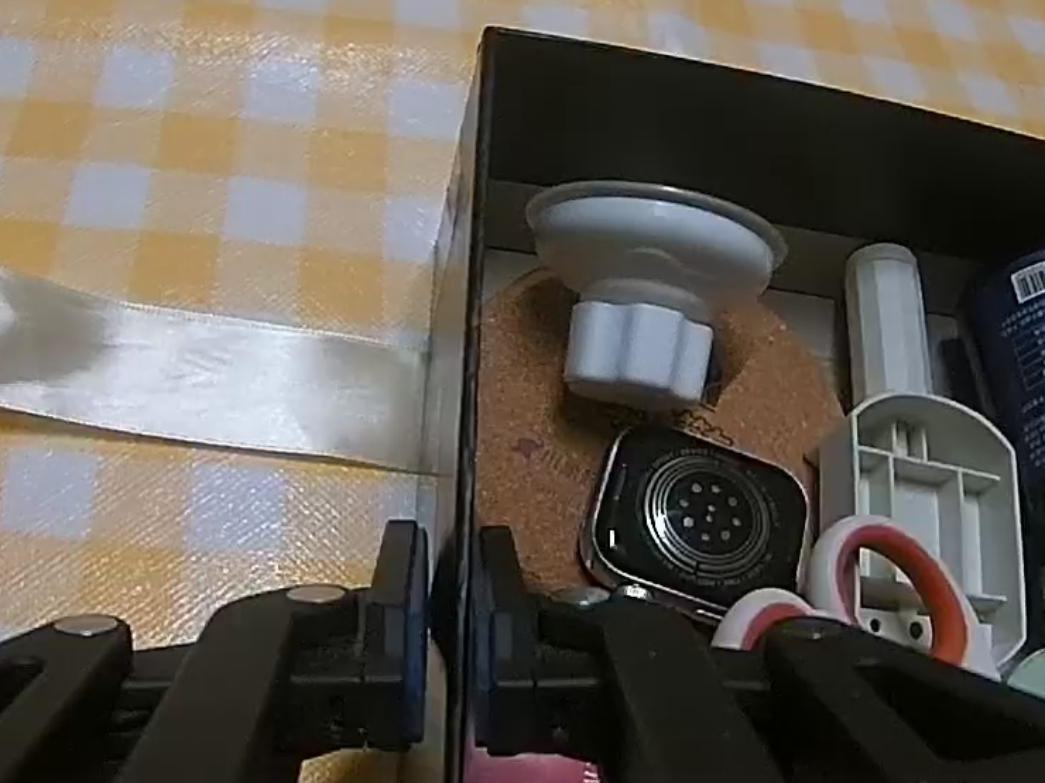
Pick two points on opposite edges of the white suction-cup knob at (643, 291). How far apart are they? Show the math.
True span: about 4.4 cm
Opposite edges: (621, 403), (664, 187)
Span in the image = sqrt((664 - 621)^2 + (403 - 187)^2) = 220 px
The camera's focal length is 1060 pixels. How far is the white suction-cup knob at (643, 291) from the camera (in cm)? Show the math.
Depth = focal length * true span / span in the image = 1060 * 4.4 / 220 = 21.2 cm
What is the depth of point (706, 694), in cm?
8.2
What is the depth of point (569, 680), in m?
0.10
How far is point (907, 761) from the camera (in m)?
0.07
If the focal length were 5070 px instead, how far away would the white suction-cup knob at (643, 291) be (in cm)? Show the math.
Depth = focal length * true span / span in the image = 5070 * 4.4 / 220 = 101.4 cm
